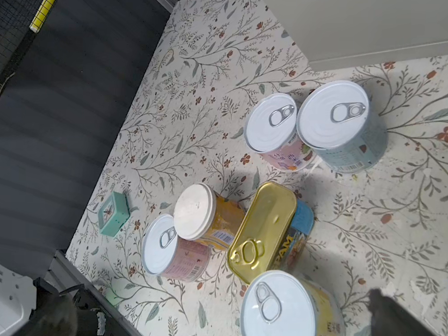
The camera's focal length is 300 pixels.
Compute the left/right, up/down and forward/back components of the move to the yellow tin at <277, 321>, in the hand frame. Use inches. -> 1.9 to the right, 6.2 down and 4.1 forward
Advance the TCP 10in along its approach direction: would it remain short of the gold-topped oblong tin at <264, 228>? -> nope
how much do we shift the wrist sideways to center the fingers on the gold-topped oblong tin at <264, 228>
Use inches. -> 1.8 to the right
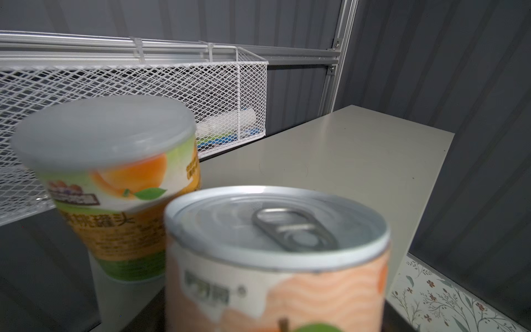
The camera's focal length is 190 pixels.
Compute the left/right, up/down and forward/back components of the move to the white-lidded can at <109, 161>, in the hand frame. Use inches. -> 2.6 to the left, 2.1 up and 0.4 forward
